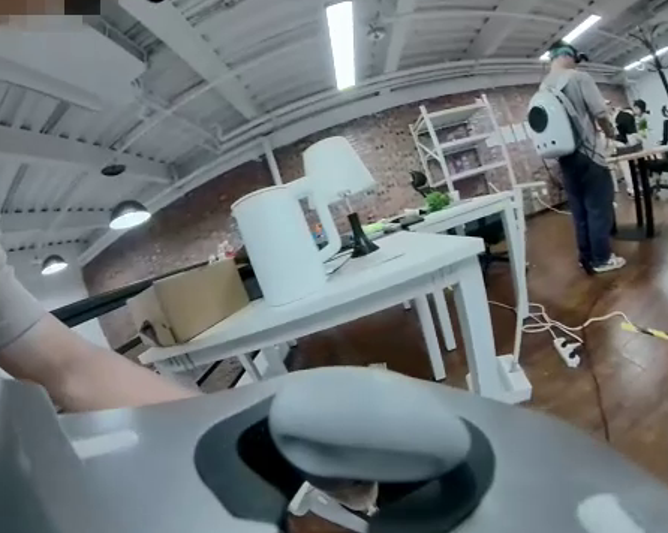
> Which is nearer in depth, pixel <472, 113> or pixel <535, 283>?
pixel <535, 283>
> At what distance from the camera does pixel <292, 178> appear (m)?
3.31
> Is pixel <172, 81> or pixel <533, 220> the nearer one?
pixel <172, 81>
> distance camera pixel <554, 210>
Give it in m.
2.78
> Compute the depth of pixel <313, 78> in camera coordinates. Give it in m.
2.60
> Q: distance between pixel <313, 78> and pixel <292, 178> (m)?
1.50
